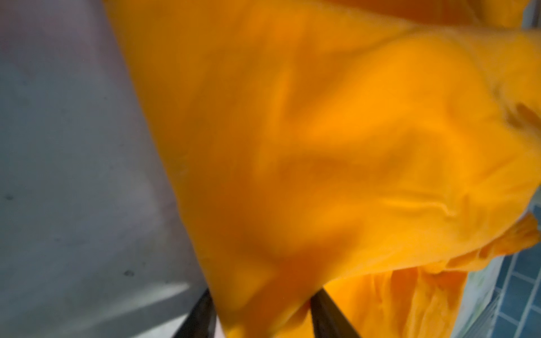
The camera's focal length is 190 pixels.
**Question:** How far is the point at x=115, y=253 from where the picture was taken? Tell me briefly.
**Answer:** Looks like 0.073 m.

**Question:** Which is closer: the point at x=195, y=299, the point at x=117, y=113? Tell me briefly.
**Answer:** It's the point at x=117, y=113.

**Question:** How far from the point at x=104, y=138 is the point at x=150, y=269? Tell me briefly.
**Answer:** roughly 0.051 m

